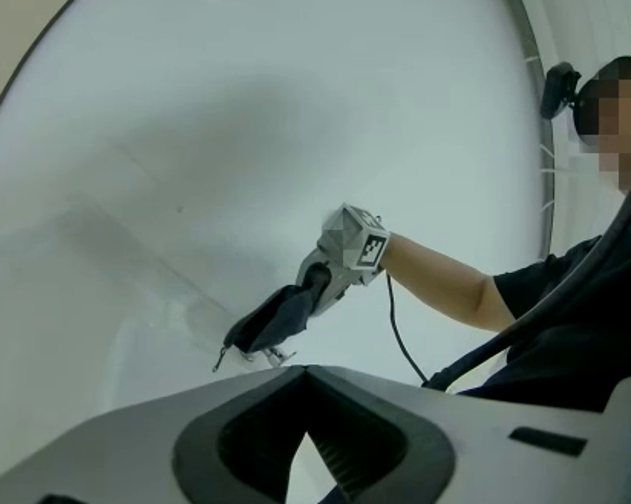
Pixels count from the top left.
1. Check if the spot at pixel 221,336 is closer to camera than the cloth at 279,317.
no
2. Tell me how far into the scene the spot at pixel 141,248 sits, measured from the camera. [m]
0.404 m
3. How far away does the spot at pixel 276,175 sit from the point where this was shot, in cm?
49.0 cm
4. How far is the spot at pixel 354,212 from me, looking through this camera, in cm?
34.5 cm
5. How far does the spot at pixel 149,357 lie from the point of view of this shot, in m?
0.341 m
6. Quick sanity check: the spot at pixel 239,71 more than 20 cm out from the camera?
yes
